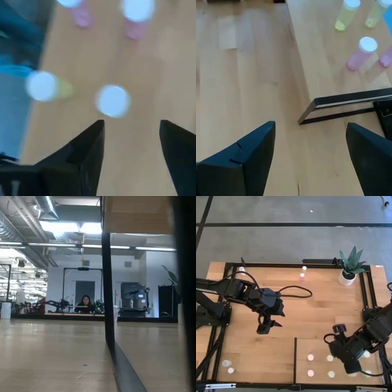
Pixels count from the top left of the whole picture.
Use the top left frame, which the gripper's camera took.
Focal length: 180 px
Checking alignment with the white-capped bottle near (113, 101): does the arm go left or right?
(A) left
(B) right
A
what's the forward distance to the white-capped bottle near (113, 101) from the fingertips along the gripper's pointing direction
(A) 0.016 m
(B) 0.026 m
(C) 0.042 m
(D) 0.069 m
C
